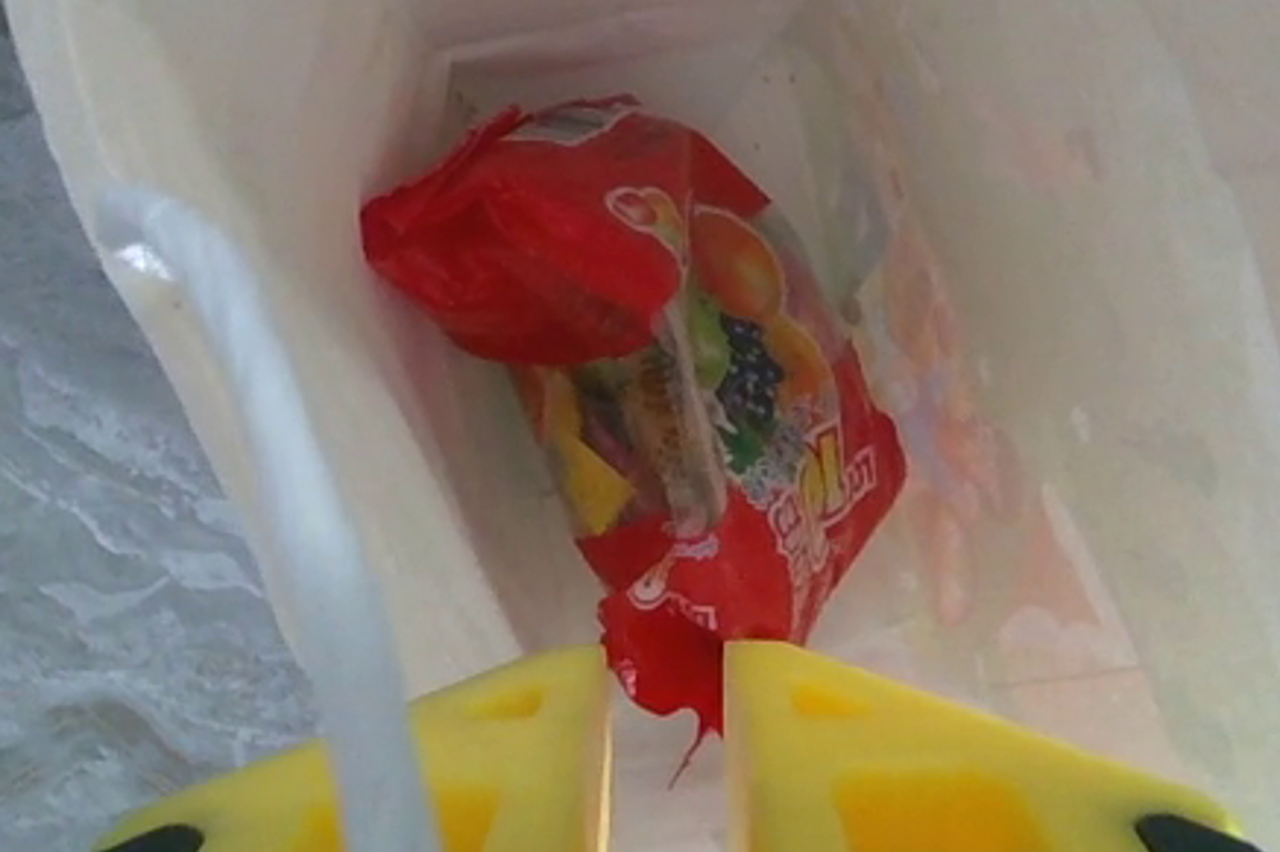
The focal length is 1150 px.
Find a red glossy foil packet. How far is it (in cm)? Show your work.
Location: (587, 241)
Edge pixels: (501, 114), (808, 627)
Size in the image = sqrt((808 - 501)^2 + (627 - 114)^2) = 598 px
Physical size: about 14.6 cm
Distance from the camera = focal length * physical size / size in the image = 1150 * 14.6 / 598 = 28.1 cm
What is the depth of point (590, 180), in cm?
26.9
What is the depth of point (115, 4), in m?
0.135
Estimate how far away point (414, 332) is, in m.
0.297
